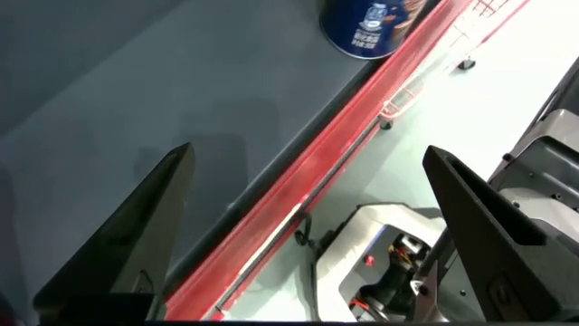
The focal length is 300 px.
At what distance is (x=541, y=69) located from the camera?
4.696 ft

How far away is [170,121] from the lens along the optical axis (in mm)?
195

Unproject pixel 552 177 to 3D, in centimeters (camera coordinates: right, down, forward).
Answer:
(32.9, 0.9, 36.5)

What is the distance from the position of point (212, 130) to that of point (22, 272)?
0.130 metres

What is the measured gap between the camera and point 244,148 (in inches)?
7.60

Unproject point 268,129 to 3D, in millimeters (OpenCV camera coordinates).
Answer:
(-13, -26, 198)

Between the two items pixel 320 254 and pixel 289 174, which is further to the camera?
pixel 320 254

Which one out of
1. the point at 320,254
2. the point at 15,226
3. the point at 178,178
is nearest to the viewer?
the point at 178,178

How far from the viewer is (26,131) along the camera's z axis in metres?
0.186

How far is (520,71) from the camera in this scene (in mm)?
1417

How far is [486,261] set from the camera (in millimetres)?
88

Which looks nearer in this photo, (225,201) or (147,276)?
(147,276)

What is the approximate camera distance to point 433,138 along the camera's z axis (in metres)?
1.264

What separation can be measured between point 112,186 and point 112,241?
0.387 feet

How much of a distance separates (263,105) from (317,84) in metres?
0.042

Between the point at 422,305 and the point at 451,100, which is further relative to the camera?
the point at 451,100

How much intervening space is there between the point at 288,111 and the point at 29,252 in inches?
6.79

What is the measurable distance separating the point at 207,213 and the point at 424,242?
945 mm

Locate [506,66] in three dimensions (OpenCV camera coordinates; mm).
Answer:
(1053, -499, 1415)

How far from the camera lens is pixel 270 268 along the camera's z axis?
1023 mm

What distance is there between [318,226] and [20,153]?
3.211 feet

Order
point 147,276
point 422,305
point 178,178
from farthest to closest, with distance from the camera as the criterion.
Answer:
1. point 422,305
2. point 178,178
3. point 147,276

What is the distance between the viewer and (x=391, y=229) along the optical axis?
3.099 ft
